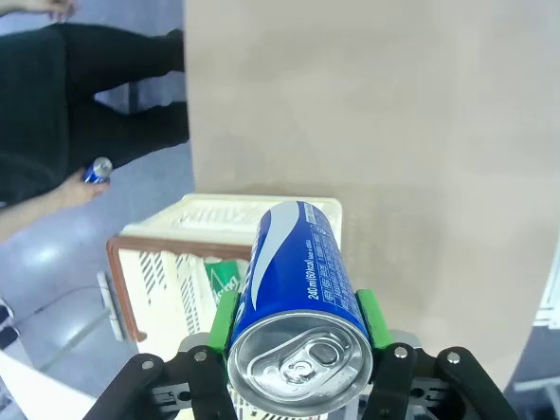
* **measured depth of the point at <455, 408>:** 3.2 inches
* **the blue can at <295, 260> or the point at <533, 61> farther away:** the point at <533, 61>
* **camera-to-point at <370, 14> distance:** 15.7 inches
* **deeper of the point at <410, 362> and the point at <312, 235>:** the point at <312, 235>
* **distance the blue can at <295, 260> to the point at <410, 362>:** 2.4 inches
* **range to the point at <438, 330>:** 20.1 inches
